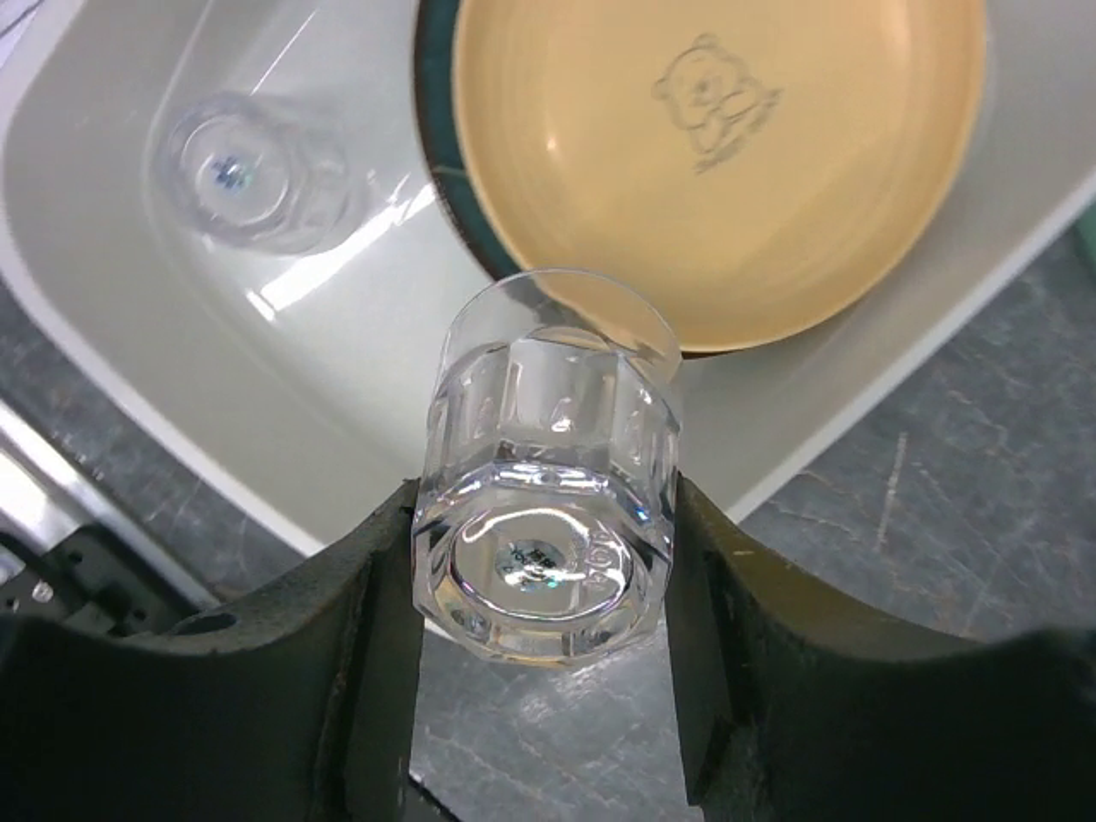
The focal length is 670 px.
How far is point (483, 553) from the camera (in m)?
0.118
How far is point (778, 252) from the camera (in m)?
0.289
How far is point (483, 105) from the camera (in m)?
0.251
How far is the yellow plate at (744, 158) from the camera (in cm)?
26.3
